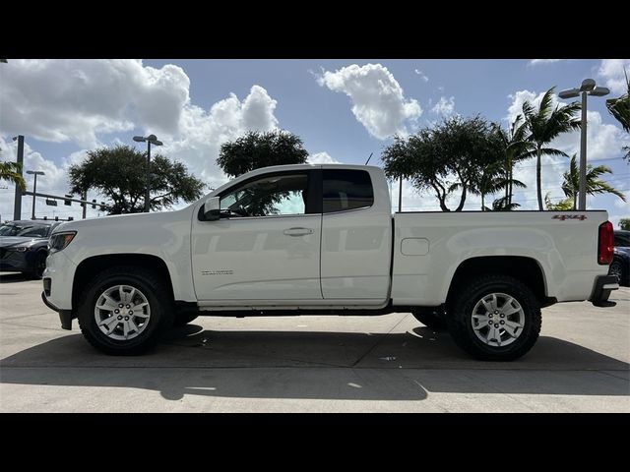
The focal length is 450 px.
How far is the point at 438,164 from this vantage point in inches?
1018

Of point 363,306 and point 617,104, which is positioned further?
point 617,104

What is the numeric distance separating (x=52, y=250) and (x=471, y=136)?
2410 centimetres

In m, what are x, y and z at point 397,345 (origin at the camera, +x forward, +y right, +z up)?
(5.71, 1.04, -1.39)

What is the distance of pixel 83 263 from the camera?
501 cm

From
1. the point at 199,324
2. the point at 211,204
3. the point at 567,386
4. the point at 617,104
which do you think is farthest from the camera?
the point at 617,104

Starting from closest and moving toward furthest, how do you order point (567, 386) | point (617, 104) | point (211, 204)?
1. point (567, 386)
2. point (211, 204)
3. point (617, 104)

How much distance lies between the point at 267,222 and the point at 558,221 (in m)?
3.11

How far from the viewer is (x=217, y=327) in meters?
6.73

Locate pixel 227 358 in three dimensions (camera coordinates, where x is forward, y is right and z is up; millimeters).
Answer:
(5000, -969, -1363)

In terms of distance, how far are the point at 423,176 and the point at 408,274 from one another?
2296cm

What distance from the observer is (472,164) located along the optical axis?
25.8 metres

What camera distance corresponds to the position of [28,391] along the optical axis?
382 cm

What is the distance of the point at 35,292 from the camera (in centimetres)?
994

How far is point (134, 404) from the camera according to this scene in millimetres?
3545

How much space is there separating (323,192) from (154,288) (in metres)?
2.12

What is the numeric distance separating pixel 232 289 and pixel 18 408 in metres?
2.13

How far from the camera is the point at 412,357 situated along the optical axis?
516 centimetres

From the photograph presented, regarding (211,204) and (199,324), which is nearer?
(211,204)

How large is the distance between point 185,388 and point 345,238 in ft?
7.10

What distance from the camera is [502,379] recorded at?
170 inches

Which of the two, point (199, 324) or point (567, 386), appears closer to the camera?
point (567, 386)

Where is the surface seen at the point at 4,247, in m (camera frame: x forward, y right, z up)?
(12.02, -8.30, -0.30)
